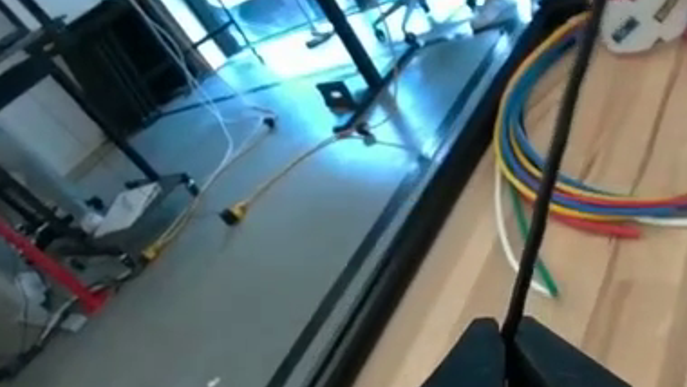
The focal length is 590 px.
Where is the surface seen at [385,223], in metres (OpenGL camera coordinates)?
(0.157, -0.109, -2.116)

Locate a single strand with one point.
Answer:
(552, 172)

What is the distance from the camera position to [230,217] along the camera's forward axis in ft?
9.26

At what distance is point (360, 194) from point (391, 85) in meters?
0.92

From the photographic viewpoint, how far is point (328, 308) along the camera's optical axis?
190.4 cm

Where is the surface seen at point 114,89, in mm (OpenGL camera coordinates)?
(-1459, 661, -4163)

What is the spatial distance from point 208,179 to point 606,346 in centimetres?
325.3

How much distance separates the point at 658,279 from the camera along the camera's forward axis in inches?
11.72

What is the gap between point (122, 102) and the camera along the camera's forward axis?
165.03 inches

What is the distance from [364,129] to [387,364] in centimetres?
252.9

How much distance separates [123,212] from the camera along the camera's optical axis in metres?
3.26

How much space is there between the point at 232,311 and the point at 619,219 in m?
2.00

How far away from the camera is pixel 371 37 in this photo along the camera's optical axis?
3455 millimetres

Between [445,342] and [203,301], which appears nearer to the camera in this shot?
[445,342]

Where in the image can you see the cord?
(530,255)

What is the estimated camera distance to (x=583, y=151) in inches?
16.74

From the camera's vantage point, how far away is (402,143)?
2534 millimetres

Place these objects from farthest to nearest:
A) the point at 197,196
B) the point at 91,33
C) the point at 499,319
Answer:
the point at 91,33, the point at 197,196, the point at 499,319

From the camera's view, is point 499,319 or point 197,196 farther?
point 197,196
